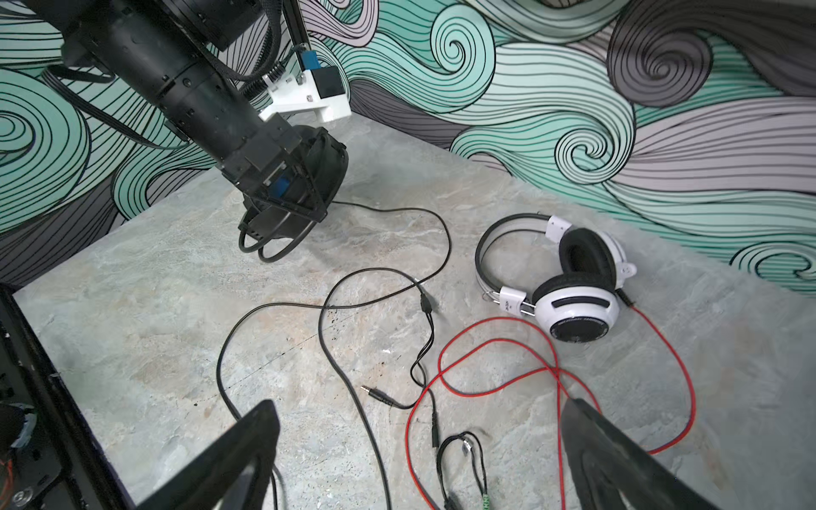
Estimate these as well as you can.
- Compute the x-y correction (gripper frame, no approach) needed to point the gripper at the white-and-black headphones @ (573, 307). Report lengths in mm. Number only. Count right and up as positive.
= [188, -124]
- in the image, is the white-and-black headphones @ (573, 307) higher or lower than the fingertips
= higher
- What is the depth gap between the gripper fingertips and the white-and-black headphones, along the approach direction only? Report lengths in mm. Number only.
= 216
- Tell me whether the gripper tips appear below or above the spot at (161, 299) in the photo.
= below
